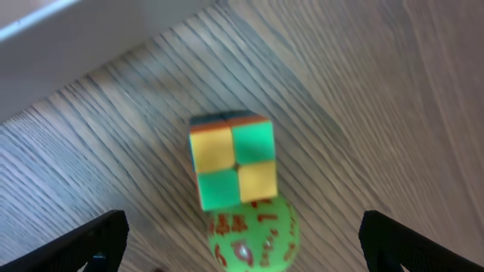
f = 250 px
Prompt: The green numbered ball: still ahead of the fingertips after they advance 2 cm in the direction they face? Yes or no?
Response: yes

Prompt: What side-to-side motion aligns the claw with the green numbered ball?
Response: right 1 cm

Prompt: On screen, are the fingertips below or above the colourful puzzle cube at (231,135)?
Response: below

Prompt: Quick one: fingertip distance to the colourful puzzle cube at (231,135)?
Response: 6 cm

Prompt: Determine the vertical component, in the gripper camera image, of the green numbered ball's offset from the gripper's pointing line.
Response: down 4 cm

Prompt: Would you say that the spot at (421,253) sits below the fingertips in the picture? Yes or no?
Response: yes

